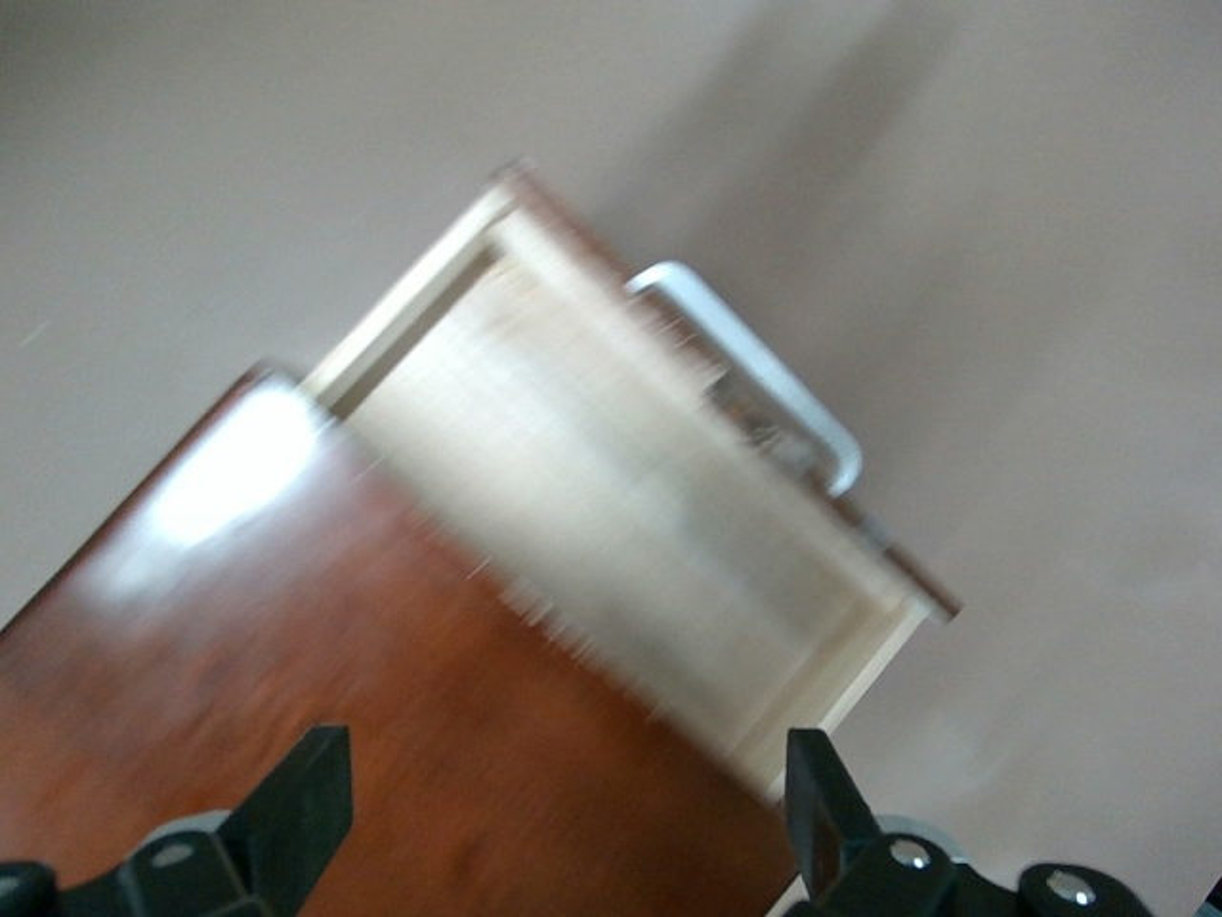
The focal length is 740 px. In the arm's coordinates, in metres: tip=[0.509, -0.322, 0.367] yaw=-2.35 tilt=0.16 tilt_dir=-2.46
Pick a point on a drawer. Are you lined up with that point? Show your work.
Drawer: at (541, 405)
Going straight down, the gripper lands at: (525, 533)
Error right in the image ≈ 0.012 m
Error up in the image ≈ 0.071 m
Image right, in the arm's axes = (cos(yaw), sin(yaw)) = (cos(-2.35), sin(-2.35)) = (-0.703, -0.711)
Image up, in the arm's axes = (-sin(yaw), cos(yaw)) = (0.711, -0.703)
Move = error right × image right + error up × image up = 0.012 × (-0.703, -0.711) + 0.071 × (0.711, -0.703) = (0.042, -0.058) m
Target = tip + move = (0.509, -0.322) + (0.042, -0.058) = (0.551, -0.380) m
Distance to move = √(0.042² + (-0.058)²) = 0.072 m
Lined up (within 0.02 m)? 0.072 ≥ 0.02, so no
